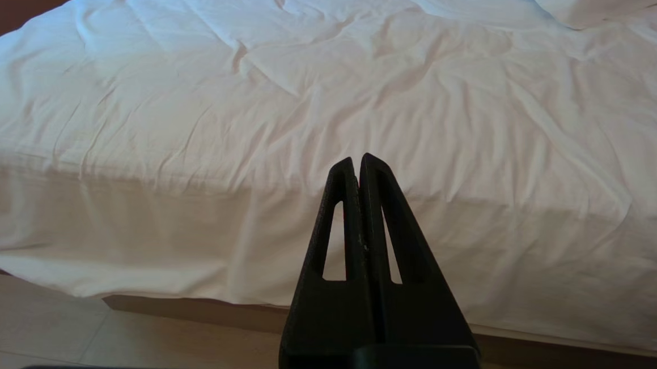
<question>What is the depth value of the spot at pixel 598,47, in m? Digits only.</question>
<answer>0.587</answer>
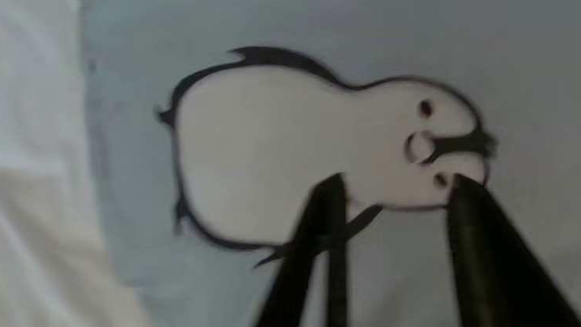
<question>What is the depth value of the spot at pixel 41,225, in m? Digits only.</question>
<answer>0.425</answer>
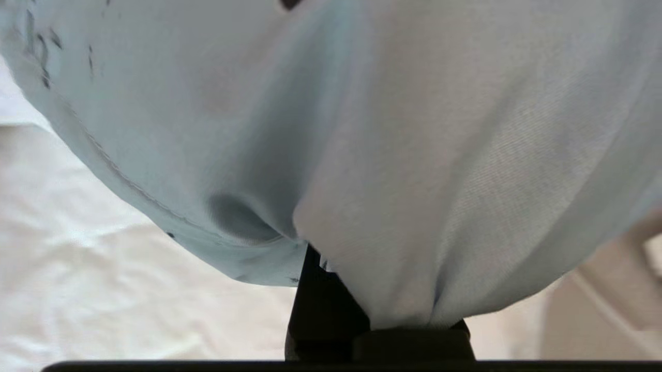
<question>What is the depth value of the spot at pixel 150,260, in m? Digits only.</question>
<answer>0.435</answer>
